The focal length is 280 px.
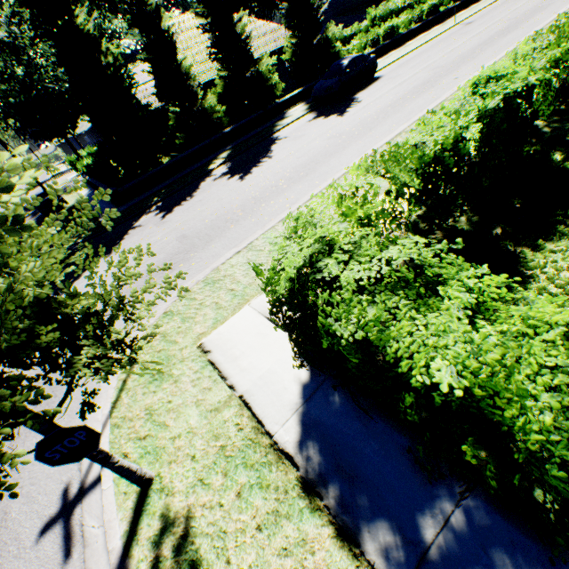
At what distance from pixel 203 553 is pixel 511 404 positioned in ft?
10.6

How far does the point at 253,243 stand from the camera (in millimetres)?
7414

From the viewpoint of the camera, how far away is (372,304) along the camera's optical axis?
2551mm

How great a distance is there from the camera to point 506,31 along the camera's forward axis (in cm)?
1555

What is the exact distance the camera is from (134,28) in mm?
15406

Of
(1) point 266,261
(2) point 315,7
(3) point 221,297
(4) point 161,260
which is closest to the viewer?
(3) point 221,297

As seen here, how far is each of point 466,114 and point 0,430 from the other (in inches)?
252

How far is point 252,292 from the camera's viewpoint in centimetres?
586

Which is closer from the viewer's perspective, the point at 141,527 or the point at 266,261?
the point at 141,527

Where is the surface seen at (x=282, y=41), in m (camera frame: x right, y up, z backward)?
(-0.18, 19.30, -22.58)

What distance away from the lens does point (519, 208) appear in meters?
5.09

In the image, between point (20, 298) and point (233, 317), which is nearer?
point (20, 298)

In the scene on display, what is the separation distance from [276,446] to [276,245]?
98.6 inches

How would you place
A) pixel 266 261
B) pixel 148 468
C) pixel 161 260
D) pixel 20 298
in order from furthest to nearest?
1. pixel 161 260
2. pixel 266 261
3. pixel 148 468
4. pixel 20 298

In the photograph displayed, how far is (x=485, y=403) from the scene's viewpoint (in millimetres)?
1739

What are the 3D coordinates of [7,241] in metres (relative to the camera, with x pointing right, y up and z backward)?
(-1.95, 0.30, -2.00)

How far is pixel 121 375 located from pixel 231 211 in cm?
635

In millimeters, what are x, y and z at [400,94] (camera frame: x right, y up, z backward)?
(5490, 8981, -13461)

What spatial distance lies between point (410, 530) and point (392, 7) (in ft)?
140

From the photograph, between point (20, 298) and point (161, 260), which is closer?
point (20, 298)

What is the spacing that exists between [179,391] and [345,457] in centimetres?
280

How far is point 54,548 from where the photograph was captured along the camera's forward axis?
357cm

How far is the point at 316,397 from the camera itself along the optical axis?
147 inches
